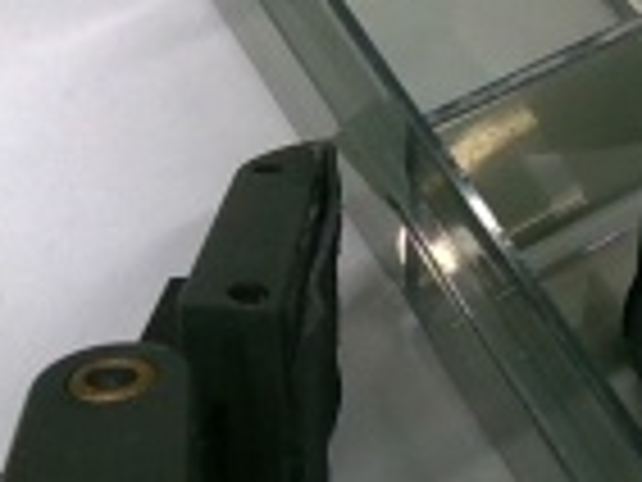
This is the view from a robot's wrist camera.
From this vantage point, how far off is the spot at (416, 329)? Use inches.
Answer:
4.4
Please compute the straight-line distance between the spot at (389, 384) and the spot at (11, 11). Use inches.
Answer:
2.8
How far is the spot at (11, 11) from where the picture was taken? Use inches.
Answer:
5.3
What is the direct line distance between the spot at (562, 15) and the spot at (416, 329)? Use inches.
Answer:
1.9
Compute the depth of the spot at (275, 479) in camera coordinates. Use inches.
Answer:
2.8
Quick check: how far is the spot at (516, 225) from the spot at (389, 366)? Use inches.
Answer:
0.8
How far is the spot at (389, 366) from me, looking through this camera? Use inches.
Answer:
4.3
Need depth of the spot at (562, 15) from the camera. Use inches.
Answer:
5.1
